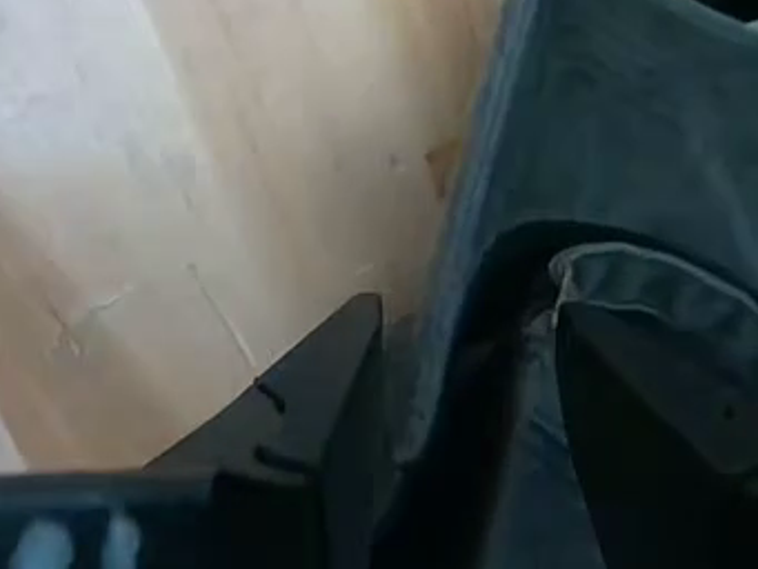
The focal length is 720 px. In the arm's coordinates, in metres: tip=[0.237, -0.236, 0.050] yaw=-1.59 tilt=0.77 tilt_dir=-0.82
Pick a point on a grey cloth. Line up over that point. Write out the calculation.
Grey cloth: at (721, 178)
Going straight down, the gripper lands at: (455, 329)
Gap right in the image ≈ 0.090 m
Gap up in the image ≈ 0.036 m
Image right, in the arm's axes = (cos(yaw), sin(yaw)) = (cos(-1.59), sin(-1.59)) = (-0.019, -1.000)
Image up, in the arm's axes = (-sin(yaw), cos(yaw)) = (1.000, -0.019)
Move = gap right * image right + gap up * image up = 0.090 * (-0.019, -1.000) + 0.036 * (1.000, -0.019) = (0.034, -0.091) m
New position = tip + move = (0.237, -0.236) + (0.034, -0.091) = (0.271, -0.327) m
Distance to move = sqrt(0.034^2 + (-0.091)^2) = 0.097 m
Lined up before the move (within 0.02 m)? 0.097 >= 0.02, so no
